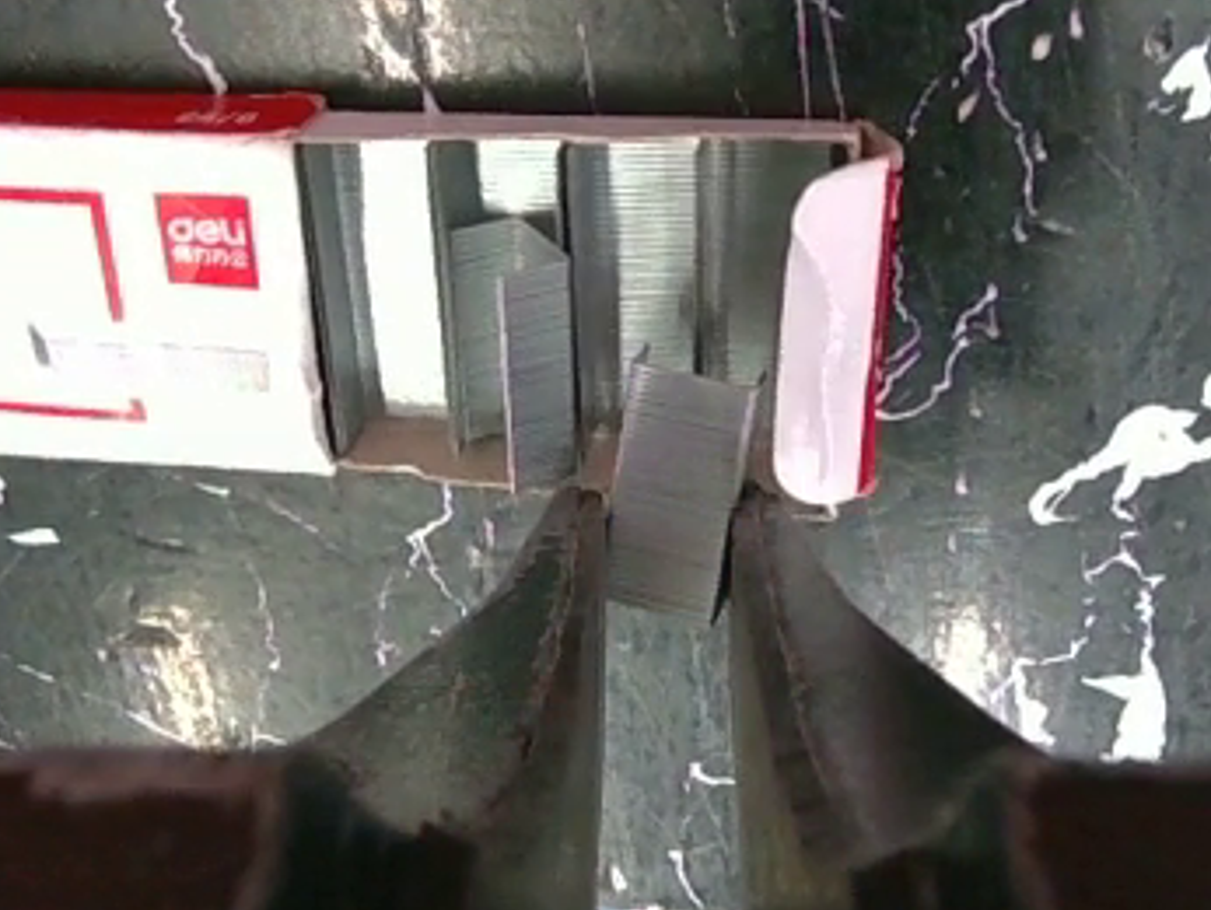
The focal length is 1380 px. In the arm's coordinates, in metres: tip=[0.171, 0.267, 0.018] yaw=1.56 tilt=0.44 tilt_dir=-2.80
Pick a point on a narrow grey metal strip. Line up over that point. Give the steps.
Narrow grey metal strip: at (684, 446)
Spot straight below the gripper: (676, 532)
Gap right in the picture: about 0.002 m
Gap up in the picture: about 0.015 m
Picture right, in the arm's axes = (cos(yaw), sin(yaw)) = (cos(1.56), sin(1.56)) = (0.011, 1.000)
Picture up, in the arm's axes = (-sin(yaw), cos(yaw)) = (-1.000, 0.011)
Move = gap right * picture right + gap up * picture up = 0.002 * (0.011, 1.000) + 0.015 * (-1.000, 0.011) = (-0.015, 0.002) m
New position = tip + move = (0.171, 0.267) + (-0.015, 0.002) = (0.156, 0.269) m
Distance to move = sqrt((-0.015)^2 + 0.002^2) = 0.015 m
Lined up before moving (within 0.02 m)? 0.015 < 0.02, so yes
